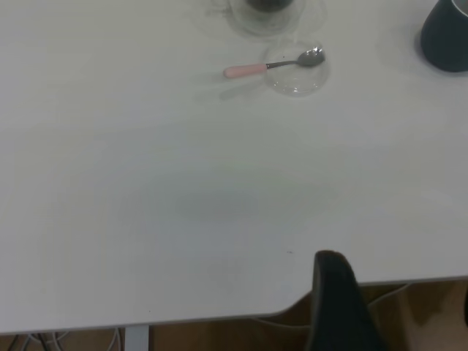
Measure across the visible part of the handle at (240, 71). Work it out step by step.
Actual size ≈ 5.6 cm
Edge pixels: (224, 73), (267, 68)
Size in the image = sqrt((267 - 224)^2 + (73 - 68)^2) = 43 px
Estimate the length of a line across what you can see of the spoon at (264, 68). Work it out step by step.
Actual size ≈ 13.2 cm
Edge pixels: (228, 77), (324, 54)
Size in the image = sqrt((324 - 228)^2 + (77 - 54)^2) = 99 px
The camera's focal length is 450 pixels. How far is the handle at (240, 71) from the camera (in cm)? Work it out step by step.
Depth = focal length * actual size / size in the image = 450 * 5.6 / 43 = 58.6 cm
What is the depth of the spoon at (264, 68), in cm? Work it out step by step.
Depth = focal length * actual size / size in the image = 450 * 13.2 / 99 = 60.0 cm
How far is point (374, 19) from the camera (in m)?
0.628
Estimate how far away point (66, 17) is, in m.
0.609
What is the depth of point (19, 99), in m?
0.551
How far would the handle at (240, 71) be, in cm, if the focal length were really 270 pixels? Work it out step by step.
Depth = focal length * actual size / size in the image = 270 * 5.6 / 43 = 35.2 cm
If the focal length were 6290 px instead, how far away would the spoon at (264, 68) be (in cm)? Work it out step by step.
Depth = focal length * actual size / size in the image = 6290 * 13.2 / 99 = 838.7 cm
